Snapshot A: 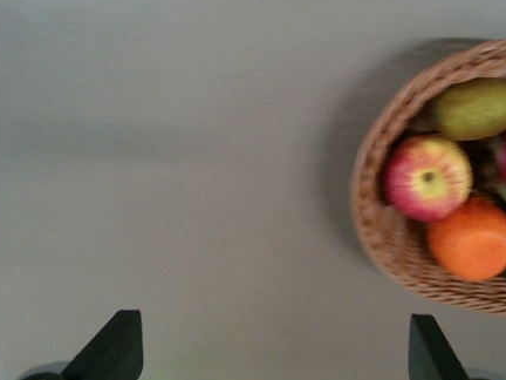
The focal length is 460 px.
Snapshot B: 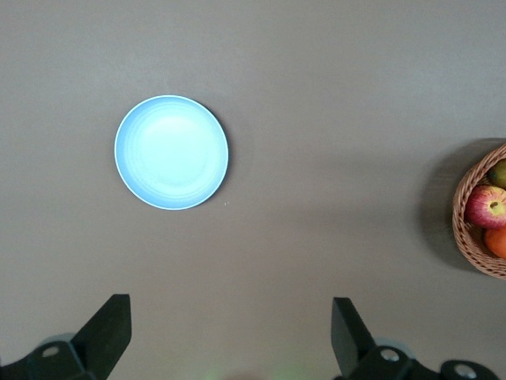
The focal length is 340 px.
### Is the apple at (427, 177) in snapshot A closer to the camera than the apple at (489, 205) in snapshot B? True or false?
true

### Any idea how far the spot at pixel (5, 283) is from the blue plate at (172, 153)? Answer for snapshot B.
approx. 44.1 cm

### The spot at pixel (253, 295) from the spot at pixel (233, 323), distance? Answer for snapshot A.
approx. 4.6 cm

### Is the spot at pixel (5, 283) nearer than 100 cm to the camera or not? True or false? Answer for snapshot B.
true

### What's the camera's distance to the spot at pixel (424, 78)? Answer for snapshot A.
approx. 32.4 cm

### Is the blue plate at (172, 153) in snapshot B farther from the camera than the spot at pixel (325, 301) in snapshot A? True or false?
true

